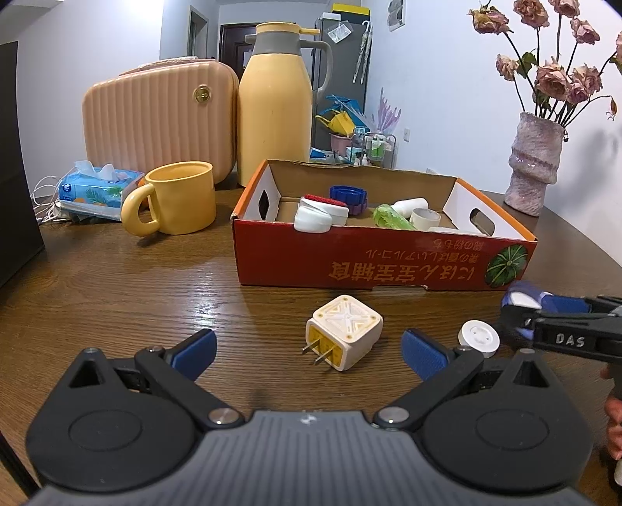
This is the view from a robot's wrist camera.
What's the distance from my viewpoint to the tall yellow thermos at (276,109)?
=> 43.6 centimeters
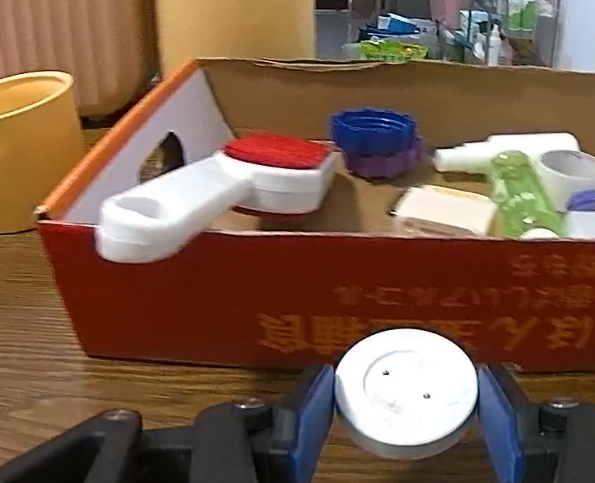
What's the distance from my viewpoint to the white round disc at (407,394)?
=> 12.9 centimeters
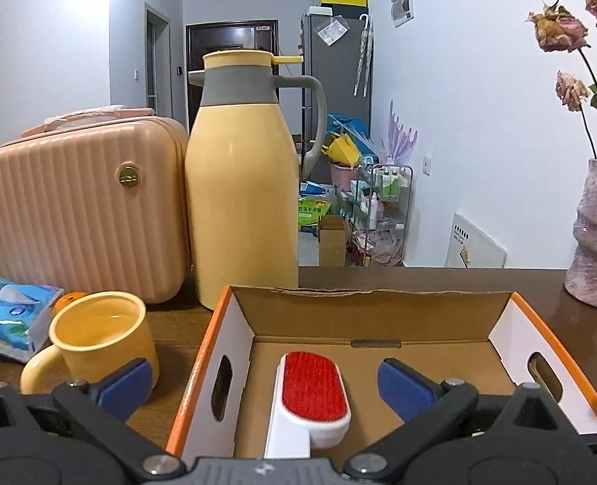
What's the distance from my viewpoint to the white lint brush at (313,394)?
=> 23.5 centimeters
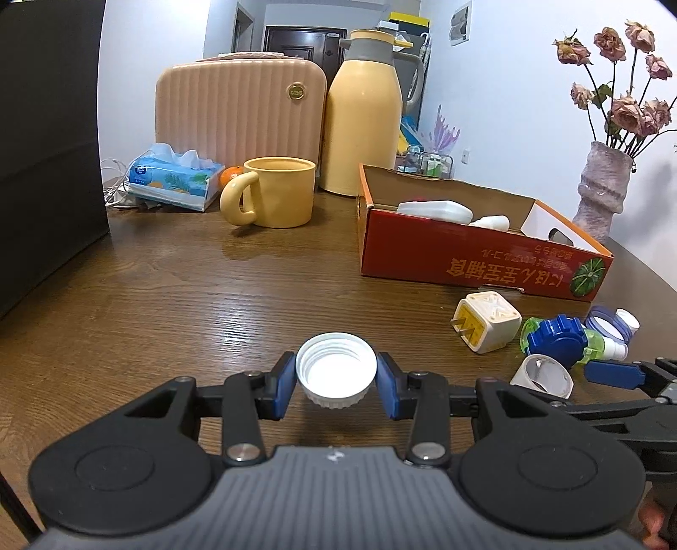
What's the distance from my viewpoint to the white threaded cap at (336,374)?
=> 14.8 centimeters
